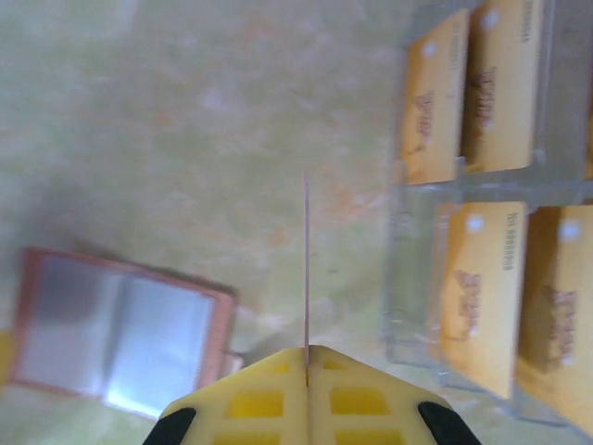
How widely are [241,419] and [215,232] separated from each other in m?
0.202

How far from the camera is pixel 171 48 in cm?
26.0

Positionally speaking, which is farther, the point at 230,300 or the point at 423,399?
the point at 230,300

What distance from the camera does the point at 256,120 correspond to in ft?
0.814

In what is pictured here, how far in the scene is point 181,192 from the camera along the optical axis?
259 millimetres

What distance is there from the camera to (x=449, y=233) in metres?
0.193

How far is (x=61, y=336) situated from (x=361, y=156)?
266 millimetres

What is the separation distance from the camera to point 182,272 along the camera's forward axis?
0.852ft

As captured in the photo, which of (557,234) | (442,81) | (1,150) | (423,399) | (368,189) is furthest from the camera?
(1,150)

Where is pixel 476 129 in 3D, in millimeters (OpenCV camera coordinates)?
(89, -47, 179)

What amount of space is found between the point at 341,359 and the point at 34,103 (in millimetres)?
323

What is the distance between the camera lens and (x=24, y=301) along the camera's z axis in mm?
286

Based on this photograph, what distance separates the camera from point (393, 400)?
0.213 ft

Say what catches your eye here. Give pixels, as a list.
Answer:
- clear tray [408,279]

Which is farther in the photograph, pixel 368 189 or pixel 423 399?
pixel 368 189

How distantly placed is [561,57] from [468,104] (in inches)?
3.20

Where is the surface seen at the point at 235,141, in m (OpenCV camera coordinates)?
(-0.044, -0.057, 0.251)

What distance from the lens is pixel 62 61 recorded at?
27.8cm
